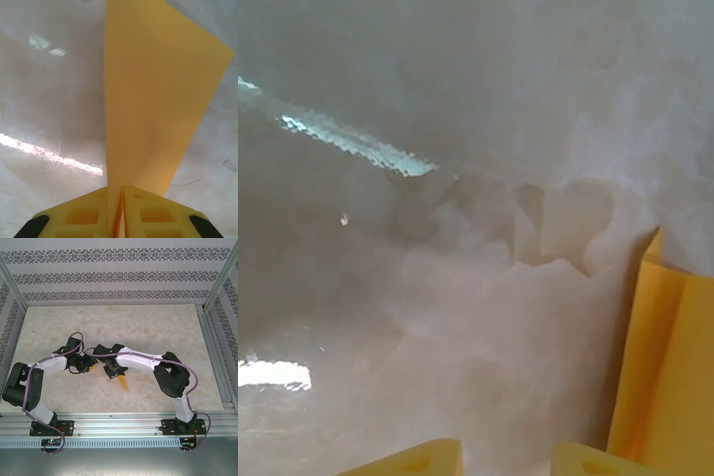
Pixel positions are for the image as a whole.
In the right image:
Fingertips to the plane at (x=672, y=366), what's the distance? Roughly 10.7 cm.
